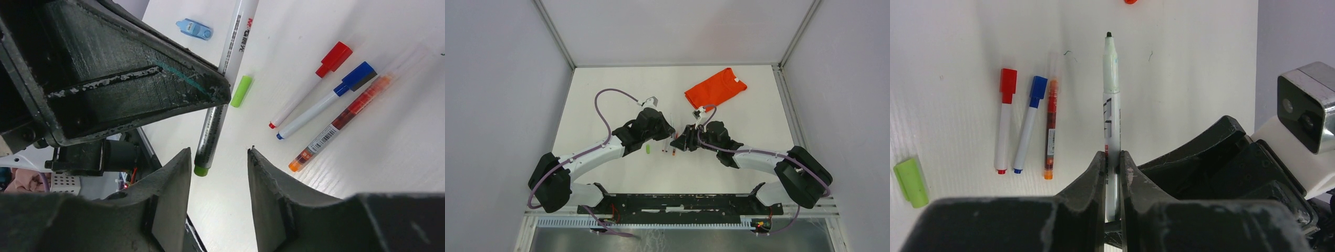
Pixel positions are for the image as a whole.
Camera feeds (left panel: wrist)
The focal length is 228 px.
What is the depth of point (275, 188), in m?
0.08
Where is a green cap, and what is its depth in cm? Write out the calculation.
Position in the image: (241, 91)
Edges: (233, 106), (249, 76)
Apparent span = √((249 − 233)² + (106 − 76)²) = 34 px
Real span ≈ 4.2 cm
Depth = focal length × real span ÷ apparent span = 228 × 4.2 ÷ 34 = 28.2 cm
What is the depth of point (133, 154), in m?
0.45
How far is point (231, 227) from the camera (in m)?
0.27
